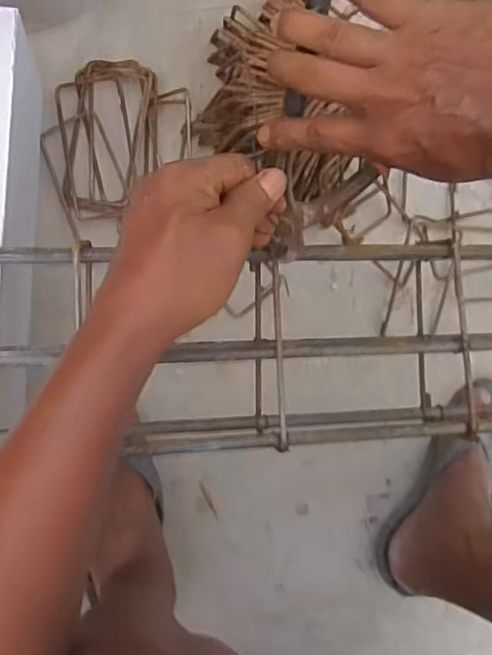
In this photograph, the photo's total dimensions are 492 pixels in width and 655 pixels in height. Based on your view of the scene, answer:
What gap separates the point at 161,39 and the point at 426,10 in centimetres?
44.9

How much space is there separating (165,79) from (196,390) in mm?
353

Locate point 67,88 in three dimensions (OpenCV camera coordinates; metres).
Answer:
(-0.196, -0.262, 0.627)

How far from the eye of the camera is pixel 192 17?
2.153 feet

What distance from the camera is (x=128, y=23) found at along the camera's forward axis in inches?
25.27

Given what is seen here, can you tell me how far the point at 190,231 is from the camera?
11.42 inches

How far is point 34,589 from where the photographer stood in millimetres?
265

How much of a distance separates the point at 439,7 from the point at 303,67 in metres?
0.069

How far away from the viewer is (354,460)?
2.520ft

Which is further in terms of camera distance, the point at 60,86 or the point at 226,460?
the point at 226,460

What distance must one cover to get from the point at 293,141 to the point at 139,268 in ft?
0.405

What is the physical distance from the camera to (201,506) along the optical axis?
722 millimetres

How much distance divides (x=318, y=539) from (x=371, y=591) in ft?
0.301

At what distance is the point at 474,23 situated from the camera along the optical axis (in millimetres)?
270

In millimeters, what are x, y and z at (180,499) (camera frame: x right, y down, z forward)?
(-77, 194, 716)

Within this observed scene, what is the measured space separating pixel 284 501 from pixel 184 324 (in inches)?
19.50

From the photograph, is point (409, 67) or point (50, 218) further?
point (50, 218)

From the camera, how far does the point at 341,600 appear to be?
77.5cm

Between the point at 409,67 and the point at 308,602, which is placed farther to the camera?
the point at 308,602

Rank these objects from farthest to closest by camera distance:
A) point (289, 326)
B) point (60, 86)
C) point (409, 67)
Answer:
point (289, 326)
point (60, 86)
point (409, 67)

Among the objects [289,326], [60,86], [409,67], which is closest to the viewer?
[409,67]

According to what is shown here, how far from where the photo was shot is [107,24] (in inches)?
25.06

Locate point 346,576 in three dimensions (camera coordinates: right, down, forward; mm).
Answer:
(117, 292, 773)
